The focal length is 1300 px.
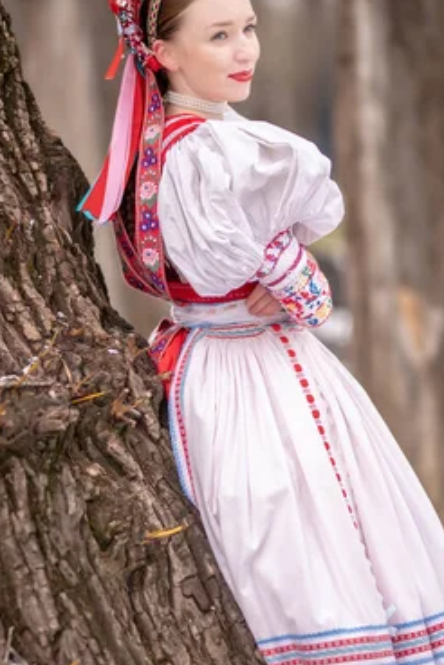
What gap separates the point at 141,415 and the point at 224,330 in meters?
0.28

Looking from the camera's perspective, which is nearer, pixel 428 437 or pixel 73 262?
pixel 73 262

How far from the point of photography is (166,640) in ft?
7.32

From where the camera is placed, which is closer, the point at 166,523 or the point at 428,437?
the point at 166,523

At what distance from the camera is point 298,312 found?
2488mm

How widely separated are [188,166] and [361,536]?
30.0 inches

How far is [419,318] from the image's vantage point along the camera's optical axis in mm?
6062

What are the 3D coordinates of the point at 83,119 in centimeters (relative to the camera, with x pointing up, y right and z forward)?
(143, -92, 879)

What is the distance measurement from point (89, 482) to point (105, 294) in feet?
1.44

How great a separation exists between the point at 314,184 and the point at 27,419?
0.71m

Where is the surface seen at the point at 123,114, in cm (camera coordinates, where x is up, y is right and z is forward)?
(43, -19, 259)

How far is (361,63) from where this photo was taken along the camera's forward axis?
6064mm

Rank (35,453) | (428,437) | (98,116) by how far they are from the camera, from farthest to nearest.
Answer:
(98,116), (428,437), (35,453)

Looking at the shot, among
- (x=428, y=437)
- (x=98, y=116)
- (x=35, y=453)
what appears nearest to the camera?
(x=35, y=453)

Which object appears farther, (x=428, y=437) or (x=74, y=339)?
(x=428, y=437)

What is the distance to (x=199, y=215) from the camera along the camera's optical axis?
239cm

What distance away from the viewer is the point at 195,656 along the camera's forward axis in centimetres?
225

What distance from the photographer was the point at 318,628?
2280 mm

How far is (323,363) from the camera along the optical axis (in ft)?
8.42

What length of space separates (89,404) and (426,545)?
732 mm

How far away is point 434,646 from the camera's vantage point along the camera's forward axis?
7.91 ft

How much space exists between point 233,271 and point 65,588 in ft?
2.13

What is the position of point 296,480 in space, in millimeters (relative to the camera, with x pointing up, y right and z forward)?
(-272, 138, 2387)
